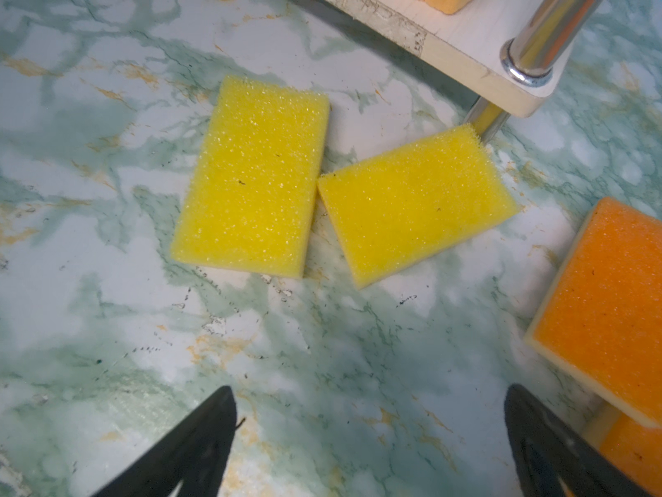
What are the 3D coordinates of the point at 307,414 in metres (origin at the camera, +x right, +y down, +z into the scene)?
(-0.012, 0.085, 0.158)

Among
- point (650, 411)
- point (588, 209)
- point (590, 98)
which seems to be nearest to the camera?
point (650, 411)

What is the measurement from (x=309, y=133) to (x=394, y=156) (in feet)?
0.183

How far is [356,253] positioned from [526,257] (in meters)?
0.123

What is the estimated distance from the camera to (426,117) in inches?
8.14

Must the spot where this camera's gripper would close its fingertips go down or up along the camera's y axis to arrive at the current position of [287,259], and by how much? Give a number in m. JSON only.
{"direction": "up", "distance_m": 0.042}

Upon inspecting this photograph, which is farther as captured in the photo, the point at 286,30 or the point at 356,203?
the point at 286,30

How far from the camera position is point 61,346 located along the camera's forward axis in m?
0.169

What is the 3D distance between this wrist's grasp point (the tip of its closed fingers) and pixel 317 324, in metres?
0.078

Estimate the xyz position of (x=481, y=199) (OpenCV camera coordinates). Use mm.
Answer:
(97, -30, 167)

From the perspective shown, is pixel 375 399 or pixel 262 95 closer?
pixel 375 399

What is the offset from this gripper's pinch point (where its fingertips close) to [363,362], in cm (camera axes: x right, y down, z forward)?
(0.8, 1.5, 6.9)

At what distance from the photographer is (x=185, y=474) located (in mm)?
86

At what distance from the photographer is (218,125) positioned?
7.04 inches

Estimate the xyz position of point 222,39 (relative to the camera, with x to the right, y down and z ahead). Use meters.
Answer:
(-0.082, -0.151, 0.223)

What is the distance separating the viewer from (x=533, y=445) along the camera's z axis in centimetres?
6.9

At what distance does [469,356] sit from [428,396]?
34 mm

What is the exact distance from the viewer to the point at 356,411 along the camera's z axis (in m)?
0.157

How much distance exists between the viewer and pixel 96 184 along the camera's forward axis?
19.2cm

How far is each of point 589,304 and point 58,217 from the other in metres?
0.317

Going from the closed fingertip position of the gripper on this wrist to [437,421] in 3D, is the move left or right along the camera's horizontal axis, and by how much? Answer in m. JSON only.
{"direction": "right", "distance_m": 0.049}

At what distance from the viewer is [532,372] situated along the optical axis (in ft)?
0.527

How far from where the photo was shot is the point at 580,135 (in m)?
0.204

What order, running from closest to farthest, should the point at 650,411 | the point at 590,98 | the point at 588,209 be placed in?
the point at 650,411 → the point at 588,209 → the point at 590,98

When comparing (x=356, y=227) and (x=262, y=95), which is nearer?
(x=356, y=227)

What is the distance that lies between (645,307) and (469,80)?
0.161m

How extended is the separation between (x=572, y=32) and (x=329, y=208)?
0.144 metres
